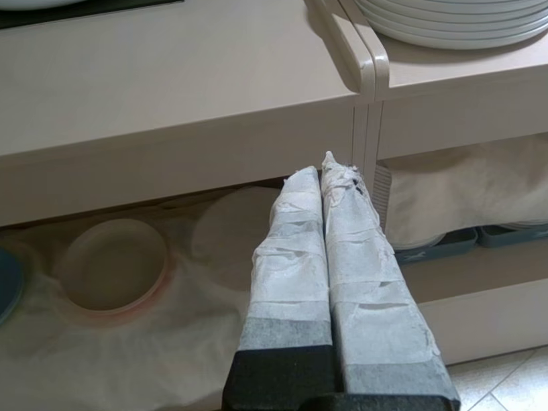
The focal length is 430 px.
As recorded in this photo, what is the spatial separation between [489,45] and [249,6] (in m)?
0.293

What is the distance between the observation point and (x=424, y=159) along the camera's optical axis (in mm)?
674

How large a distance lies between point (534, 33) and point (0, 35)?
63.7 centimetres

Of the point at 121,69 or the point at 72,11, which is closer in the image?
the point at 121,69

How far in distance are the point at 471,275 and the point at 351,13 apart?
0.567 metres

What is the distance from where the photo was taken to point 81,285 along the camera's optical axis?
78.4 centimetres

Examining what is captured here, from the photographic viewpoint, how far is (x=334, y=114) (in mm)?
420

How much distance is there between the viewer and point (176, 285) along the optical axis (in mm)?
778

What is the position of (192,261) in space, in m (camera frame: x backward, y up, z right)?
(-0.795, -0.102, -0.149)

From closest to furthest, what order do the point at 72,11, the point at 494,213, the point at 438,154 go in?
the point at 72,11, the point at 438,154, the point at 494,213

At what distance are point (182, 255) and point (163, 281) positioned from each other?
6.0 cm

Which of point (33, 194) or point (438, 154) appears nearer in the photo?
point (33, 194)

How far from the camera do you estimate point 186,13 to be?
553 millimetres

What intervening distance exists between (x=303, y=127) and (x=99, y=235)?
558mm

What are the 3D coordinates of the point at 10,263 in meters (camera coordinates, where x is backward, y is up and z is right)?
(-0.811, -0.108, -0.491)

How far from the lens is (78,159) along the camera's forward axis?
41.4 centimetres

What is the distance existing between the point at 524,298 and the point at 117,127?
81.3 cm

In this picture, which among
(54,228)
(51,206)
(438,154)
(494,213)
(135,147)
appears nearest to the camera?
(135,147)

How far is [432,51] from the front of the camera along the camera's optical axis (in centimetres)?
44.0

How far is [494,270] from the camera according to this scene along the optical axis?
808 mm

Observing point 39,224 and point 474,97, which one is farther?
point 39,224

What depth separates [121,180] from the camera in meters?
0.444

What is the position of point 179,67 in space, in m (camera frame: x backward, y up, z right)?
(-0.467, 0.150, -0.103)
